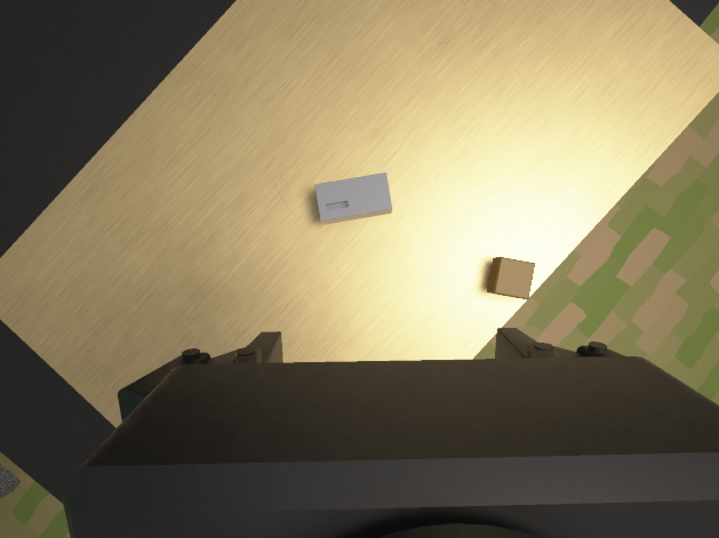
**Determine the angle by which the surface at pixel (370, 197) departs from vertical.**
90 deg

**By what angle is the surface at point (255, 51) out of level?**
0 deg

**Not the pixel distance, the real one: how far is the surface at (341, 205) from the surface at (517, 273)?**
17.2cm

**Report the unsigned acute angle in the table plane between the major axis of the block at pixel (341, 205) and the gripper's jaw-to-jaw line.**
9 deg

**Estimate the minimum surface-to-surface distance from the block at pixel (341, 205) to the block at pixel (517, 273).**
10.7cm

